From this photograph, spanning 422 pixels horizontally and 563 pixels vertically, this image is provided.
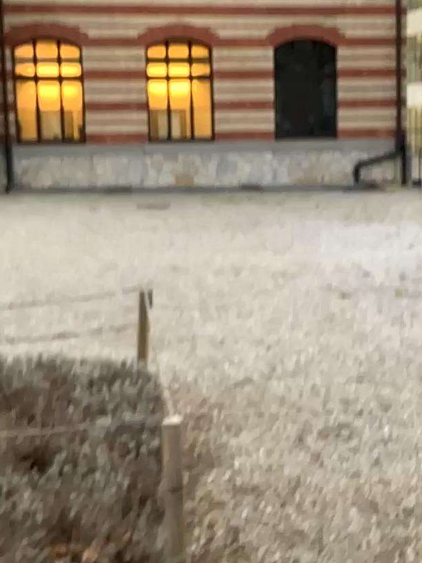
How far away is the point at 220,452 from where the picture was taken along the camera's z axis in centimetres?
497

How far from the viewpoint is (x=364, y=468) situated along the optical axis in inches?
189

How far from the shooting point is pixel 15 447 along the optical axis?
15.6ft

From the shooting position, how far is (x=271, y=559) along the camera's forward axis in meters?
3.93

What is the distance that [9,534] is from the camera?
3.96m
